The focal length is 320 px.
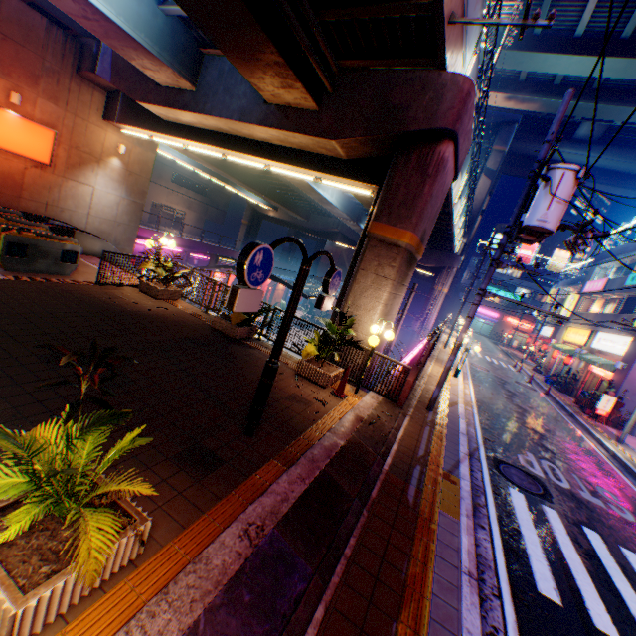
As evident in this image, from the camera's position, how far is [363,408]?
8.17m

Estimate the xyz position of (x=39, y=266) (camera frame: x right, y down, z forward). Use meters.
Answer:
(-8.48, -1.56, 9.68)

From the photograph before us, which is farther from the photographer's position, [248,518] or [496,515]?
[496,515]

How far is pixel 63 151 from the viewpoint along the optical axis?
15.5m

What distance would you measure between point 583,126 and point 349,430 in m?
44.7

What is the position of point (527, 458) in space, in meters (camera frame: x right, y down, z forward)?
(6.56, 4.41, 9.97)

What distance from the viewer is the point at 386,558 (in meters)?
4.28

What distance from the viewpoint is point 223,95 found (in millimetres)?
11547

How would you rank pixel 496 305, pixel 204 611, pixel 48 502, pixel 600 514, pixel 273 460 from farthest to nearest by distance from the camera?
1. pixel 496 305
2. pixel 600 514
3. pixel 273 460
4. pixel 204 611
5. pixel 48 502

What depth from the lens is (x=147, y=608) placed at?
2676 millimetres

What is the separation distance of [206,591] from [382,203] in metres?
9.75

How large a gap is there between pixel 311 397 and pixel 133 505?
5.08 m

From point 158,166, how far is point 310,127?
4485cm

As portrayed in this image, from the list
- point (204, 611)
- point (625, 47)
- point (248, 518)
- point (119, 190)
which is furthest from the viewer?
point (625, 47)

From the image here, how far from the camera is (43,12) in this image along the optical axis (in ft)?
46.2

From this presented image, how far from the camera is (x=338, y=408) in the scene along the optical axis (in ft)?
25.6

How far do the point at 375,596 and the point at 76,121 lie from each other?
21352 millimetres

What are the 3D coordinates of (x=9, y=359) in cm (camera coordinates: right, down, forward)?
(-516, 69, 532)

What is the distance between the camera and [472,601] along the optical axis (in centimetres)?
410

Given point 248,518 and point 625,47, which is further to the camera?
point 625,47

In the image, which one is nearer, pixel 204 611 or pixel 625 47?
pixel 204 611

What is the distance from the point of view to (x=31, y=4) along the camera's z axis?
44.9 feet

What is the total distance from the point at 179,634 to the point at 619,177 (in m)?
57.9
